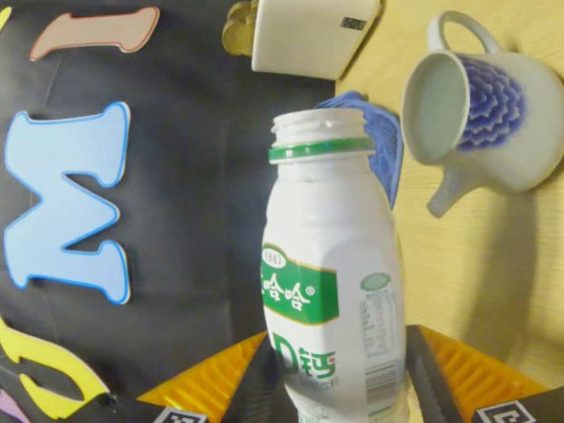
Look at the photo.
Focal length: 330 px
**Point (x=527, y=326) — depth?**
roughly 14.9 cm

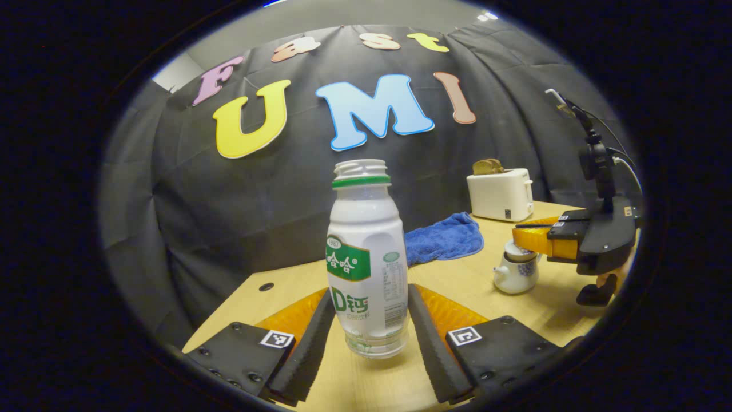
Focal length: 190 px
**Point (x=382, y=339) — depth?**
roughly 10.4 cm

